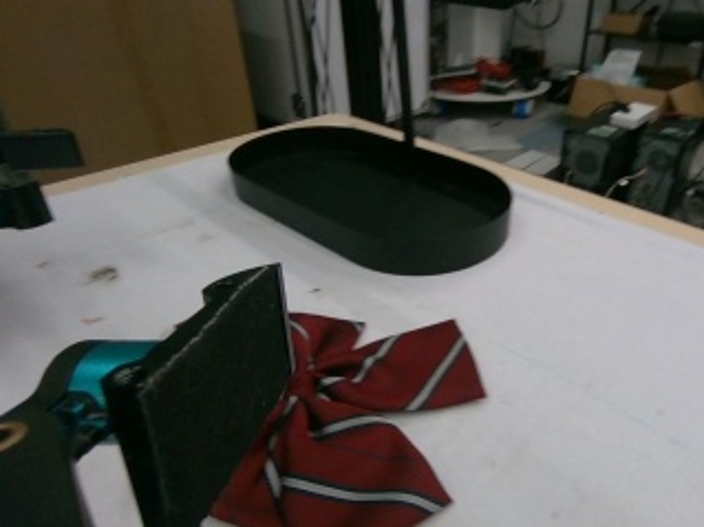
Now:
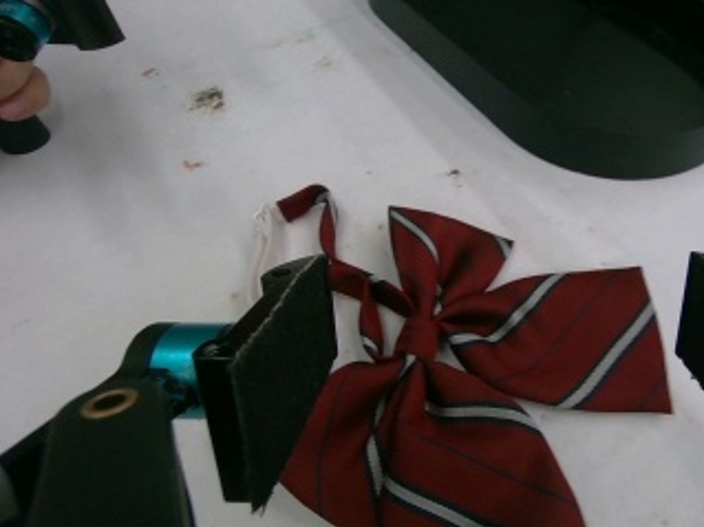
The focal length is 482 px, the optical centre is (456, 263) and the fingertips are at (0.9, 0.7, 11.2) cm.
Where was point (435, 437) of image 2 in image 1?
[318, 445]
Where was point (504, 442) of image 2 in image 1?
[369, 436]
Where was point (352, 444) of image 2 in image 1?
[253, 468]
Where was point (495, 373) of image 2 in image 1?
[357, 398]
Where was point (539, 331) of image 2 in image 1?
[389, 369]
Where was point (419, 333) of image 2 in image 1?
[299, 383]
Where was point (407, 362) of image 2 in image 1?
[290, 402]
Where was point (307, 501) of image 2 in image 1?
[224, 517]
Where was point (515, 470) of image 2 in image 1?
[379, 452]
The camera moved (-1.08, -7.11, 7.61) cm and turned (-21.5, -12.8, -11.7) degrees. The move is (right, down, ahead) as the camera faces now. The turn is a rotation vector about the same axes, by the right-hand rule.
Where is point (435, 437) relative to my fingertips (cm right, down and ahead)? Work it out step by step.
Match in image 1: (318, 445)
Lens distortion: small
With the camera's turn undone = (318, 445) rotated by (21.5, 12.8, 11.7) degrees = (421, 236)
Shift in y = 236 - 437 = -201 px
Pixels from centre = 236 - 263 = -27 px
Depth = (focal length * move down - pixels from centre * move ahead) / shift = (482 * (-7.11) - (-27) * 7.61) / (-201) = (-3427.02 - (-205.47)) / (-201) = -3221.55 / (-201) = 16.0 cm
Right of the camera = (x - centre x) * depth / focal length = (435 - 456) * 16.0 / 482 = -0.7 cm
Down from the camera = (y - centre y) * depth / focal length = (437 - 263) * 16.0 / 482 = 5.8 cm
From the fingertips = (right, down, depth) - fingertips = (-0.7, 5.8, 16.0) - (0.9, 0.7, 11.2) = (-1.6, 5.1, 4.8) cm
If I closed now, would that point be between the fingertips? no
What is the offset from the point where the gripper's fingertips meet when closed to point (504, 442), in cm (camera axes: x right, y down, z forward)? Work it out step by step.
Match in image 1: (369, 436)
Lens distortion: small
With the camera's turn undone = (369, 436) rotated by (21.5, 12.8, 11.7) degrees = (467, 239)
Shift in y = 239 - 442 = -203 px
Pixels from centre = 239 - 263 = -24 px
Depth = (focal length * move down - pixels from centre * move ahead) / shift = (482 * (-7.11) - (-24) * 7.61) / (-203) = (-3427.02 - (-182.64)) / (-203) = -3244.38 / (-203) = 16.0 cm
Right of the camera = (x - centre x) * depth / focal length = (504 - 456) * 16.0 / 482 = 1.6 cm
Down from the camera = (y - centre y) * depth / focal length = (442 - 263) * 16.0 / 482 = 5.9 cm
From the fingertips = (right, down, depth) - fingertips = (1.6, 5.9, 16.0) - (0.9, 0.7, 11.2) = (0.7, 5.2, 4.8) cm
If I closed now, would that point be between the fingertips? no
